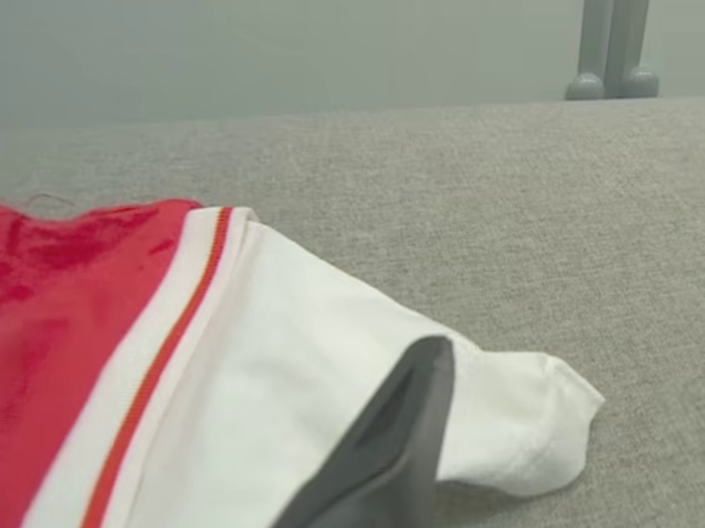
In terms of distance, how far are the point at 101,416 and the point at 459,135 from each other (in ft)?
0.57

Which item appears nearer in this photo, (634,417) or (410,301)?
(634,417)

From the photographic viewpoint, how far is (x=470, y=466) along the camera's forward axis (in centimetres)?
12.5

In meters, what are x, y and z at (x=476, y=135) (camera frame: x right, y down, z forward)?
(0.049, -0.051, 0.276)

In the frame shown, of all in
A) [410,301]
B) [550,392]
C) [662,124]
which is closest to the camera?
[550,392]

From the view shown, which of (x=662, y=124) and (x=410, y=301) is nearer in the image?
(x=410, y=301)

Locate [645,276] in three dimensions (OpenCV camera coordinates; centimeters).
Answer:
(8.5, 0.3, 19.2)

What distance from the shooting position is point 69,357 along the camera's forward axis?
16.3 cm

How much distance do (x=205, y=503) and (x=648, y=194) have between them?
0.572 ft

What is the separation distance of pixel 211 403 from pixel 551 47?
547 mm

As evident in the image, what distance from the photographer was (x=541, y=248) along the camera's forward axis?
0.21 metres

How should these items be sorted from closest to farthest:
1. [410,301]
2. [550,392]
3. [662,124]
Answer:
1. [550,392]
2. [410,301]
3. [662,124]

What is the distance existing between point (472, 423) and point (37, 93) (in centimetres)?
53.7

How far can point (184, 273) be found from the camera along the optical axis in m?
0.18

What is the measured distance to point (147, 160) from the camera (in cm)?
27.9

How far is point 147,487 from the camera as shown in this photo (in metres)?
0.14

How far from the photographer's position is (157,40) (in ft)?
1.91

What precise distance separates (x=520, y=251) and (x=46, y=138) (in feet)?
0.63

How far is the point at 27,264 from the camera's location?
19.9 cm

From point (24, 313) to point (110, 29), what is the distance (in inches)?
17.54

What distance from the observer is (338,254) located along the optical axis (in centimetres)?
21.7

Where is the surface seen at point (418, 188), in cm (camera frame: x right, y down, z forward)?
(2.3, -2.6, 24.4)
